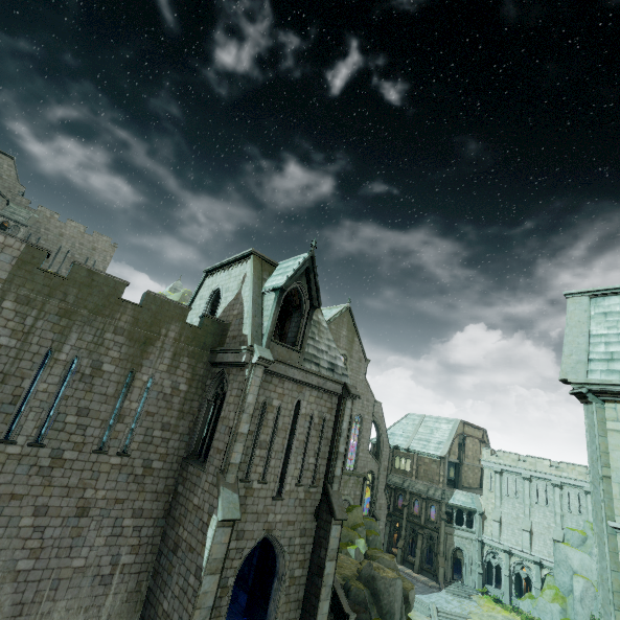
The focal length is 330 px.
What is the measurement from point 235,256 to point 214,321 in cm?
455

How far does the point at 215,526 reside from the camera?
13.1m

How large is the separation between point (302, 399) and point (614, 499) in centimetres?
1245

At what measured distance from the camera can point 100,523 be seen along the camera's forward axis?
14152 mm

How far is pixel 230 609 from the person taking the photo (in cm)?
1879

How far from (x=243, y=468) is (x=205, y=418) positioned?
340cm

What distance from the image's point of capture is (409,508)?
159ft

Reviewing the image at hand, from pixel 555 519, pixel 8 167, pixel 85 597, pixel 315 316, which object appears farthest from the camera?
pixel 8 167

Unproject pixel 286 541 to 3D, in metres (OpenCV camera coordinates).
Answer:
(-1.11, 11.13, 16.47)

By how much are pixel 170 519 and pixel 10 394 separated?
8.49 m

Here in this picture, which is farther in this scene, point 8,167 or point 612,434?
point 8,167

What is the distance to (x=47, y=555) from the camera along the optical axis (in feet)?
42.2

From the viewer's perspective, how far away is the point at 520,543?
41.1 metres

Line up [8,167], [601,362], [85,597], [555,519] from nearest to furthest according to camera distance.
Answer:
[601,362] → [85,597] → [555,519] → [8,167]

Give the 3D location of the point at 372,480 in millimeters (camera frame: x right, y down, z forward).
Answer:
(8265, 22439, 44708)

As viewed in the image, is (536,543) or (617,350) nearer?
(617,350)

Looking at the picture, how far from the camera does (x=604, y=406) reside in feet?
36.7

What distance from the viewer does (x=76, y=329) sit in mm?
14471

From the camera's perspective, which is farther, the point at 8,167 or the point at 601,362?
the point at 8,167

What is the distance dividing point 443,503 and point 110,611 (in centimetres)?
4306

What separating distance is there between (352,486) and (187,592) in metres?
32.3

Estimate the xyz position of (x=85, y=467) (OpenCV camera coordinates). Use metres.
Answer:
(-9.33, 6.53, 14.16)

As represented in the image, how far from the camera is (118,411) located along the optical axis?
15238 millimetres
